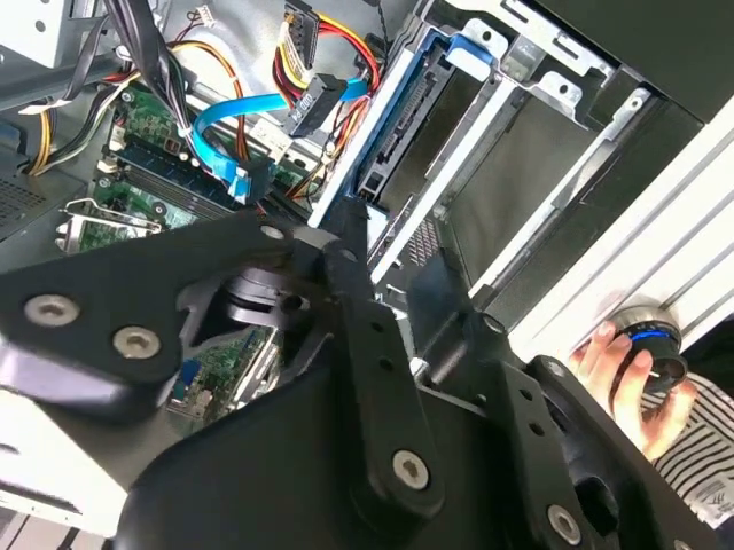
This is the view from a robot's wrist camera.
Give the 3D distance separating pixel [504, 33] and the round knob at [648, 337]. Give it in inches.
13.3 inches
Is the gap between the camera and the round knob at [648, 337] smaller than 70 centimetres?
yes
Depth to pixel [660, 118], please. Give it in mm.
161 millimetres
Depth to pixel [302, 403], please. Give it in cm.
7.3 centimetres
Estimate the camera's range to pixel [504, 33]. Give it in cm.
16.3 centimetres
